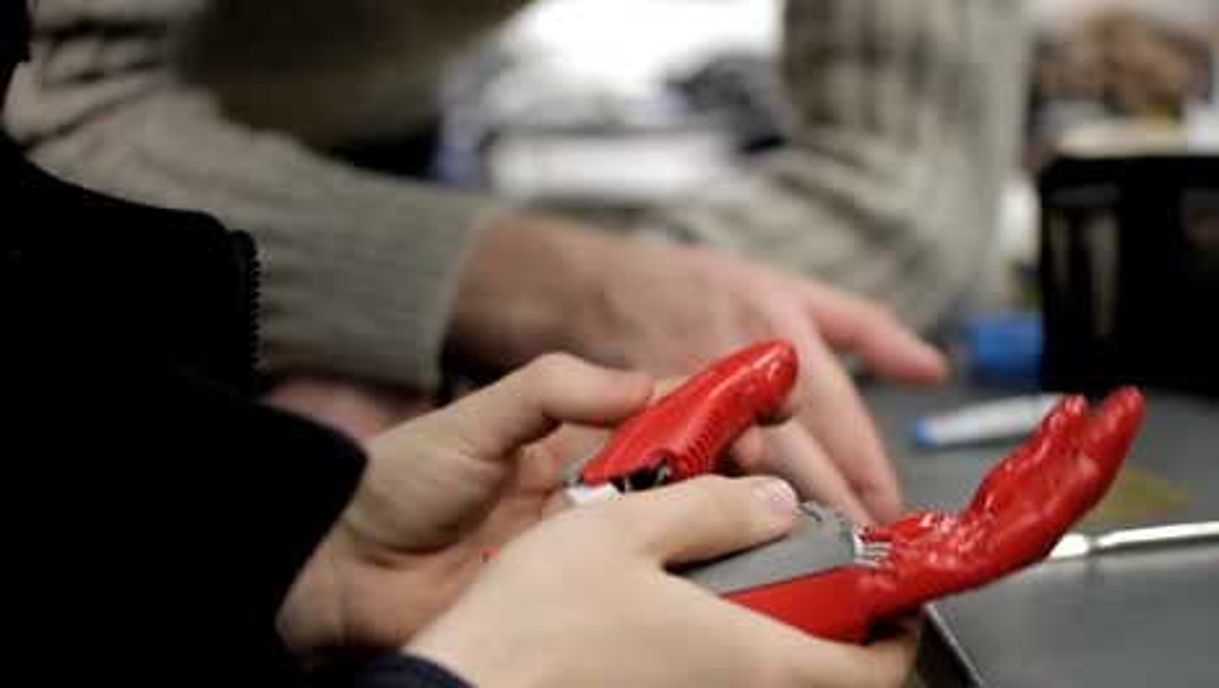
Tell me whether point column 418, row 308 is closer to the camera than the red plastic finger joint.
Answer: Nope
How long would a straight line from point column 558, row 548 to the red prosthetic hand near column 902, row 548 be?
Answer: 10.0 cm
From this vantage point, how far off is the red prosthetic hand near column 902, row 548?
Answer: 52.7 cm
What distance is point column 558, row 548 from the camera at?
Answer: 52.0 cm
